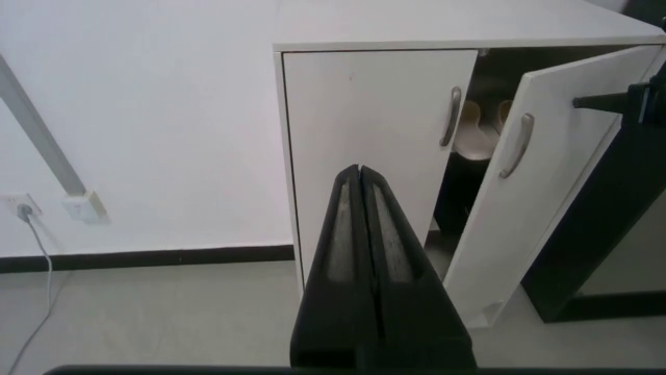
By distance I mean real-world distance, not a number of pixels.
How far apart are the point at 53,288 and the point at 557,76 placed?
151.0cm

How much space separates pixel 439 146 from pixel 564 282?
70.5cm

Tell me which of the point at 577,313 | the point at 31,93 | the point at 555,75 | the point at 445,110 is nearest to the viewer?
the point at 555,75

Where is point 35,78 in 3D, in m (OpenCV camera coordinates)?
(-0.667, -0.256, 0.769)

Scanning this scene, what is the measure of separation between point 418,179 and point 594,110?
0.296 meters

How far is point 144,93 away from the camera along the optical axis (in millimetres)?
806

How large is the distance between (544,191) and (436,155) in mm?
234

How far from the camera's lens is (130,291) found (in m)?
1.140

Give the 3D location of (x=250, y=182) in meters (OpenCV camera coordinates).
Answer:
(-0.232, -0.025, 1.001)

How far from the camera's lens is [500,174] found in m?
0.543

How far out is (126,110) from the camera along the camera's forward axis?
830 mm

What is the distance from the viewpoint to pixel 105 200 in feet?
3.308

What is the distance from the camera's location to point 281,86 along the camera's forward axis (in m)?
0.474

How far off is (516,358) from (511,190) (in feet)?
2.297

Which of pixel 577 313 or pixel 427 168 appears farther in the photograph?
pixel 577 313

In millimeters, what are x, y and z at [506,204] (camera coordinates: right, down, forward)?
(325, 25, 615)

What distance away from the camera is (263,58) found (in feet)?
2.511

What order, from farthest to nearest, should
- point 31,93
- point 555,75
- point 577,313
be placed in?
point 577,313
point 31,93
point 555,75

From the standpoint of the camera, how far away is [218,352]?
3.315ft

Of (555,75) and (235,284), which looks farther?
(235,284)

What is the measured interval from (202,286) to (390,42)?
1013 mm

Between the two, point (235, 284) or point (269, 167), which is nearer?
point (269, 167)

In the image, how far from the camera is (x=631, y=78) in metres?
0.516
